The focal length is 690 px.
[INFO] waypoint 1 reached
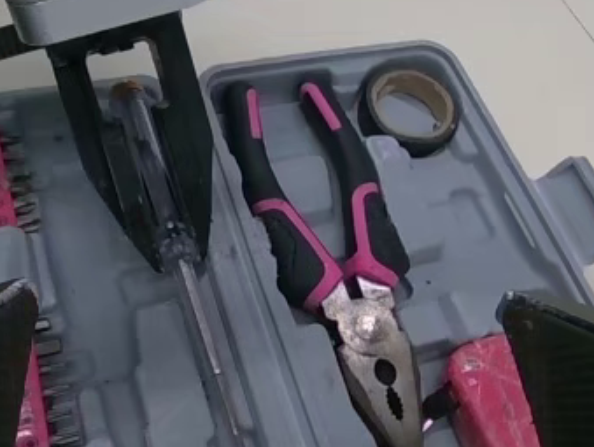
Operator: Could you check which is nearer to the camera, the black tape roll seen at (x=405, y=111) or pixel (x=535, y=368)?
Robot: Pixel (x=535, y=368)
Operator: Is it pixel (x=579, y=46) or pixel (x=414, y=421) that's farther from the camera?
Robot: Pixel (x=579, y=46)
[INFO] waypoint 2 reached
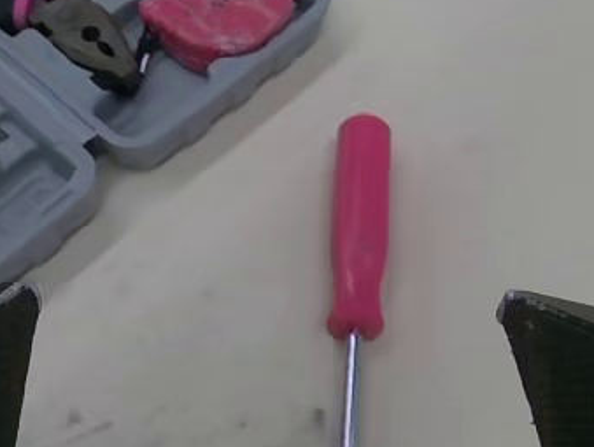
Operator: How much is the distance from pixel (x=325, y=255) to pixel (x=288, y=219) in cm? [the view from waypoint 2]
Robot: 1.9cm
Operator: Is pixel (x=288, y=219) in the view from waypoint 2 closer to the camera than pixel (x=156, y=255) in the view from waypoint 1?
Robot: Nope
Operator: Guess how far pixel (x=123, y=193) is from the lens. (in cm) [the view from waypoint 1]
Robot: 20.8cm
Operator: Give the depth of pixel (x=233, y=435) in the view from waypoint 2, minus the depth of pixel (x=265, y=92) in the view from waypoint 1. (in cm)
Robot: -7.2cm
